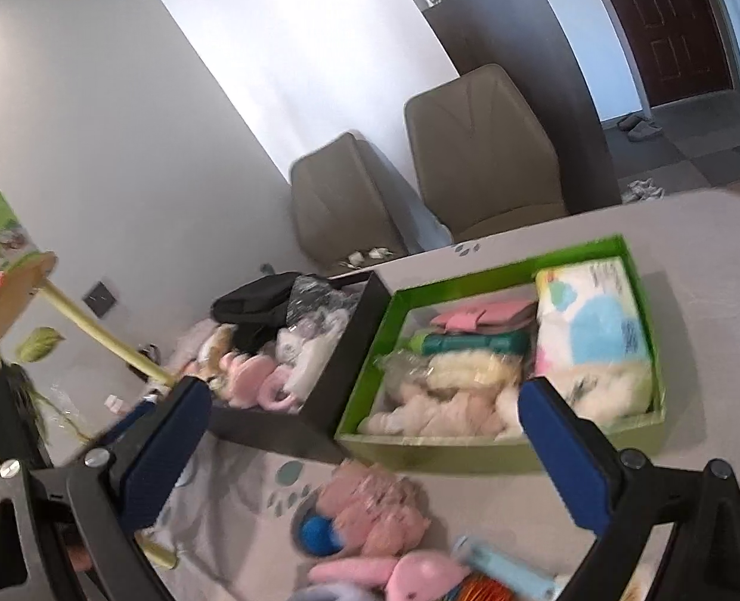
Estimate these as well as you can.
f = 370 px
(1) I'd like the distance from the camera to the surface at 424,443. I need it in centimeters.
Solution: about 26.4 centimeters
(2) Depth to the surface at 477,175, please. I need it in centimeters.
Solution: about 107.4 centimeters
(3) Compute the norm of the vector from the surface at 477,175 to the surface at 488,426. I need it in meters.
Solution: about 0.969 meters
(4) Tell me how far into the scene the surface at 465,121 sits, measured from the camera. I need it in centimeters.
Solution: about 102.1 centimeters
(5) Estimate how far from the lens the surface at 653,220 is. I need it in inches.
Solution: about 14.1 inches
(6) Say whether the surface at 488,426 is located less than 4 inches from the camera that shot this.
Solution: no
